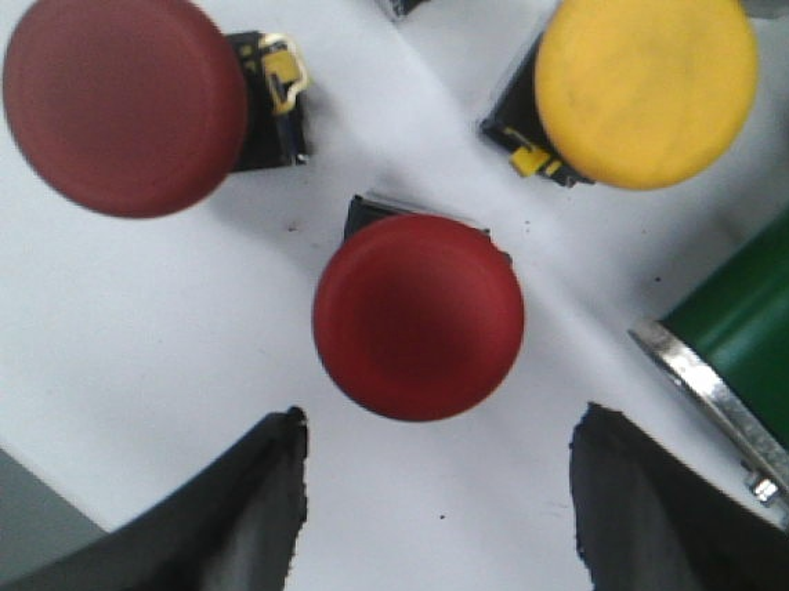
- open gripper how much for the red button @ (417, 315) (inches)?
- Close to 1.5 in.
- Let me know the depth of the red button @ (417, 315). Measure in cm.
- Depth: 12.0 cm.
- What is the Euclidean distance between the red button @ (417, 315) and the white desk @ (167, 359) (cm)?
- Just about 10.5 cm.
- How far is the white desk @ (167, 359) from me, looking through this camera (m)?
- Roughly 0.194 m from the viewpoint.
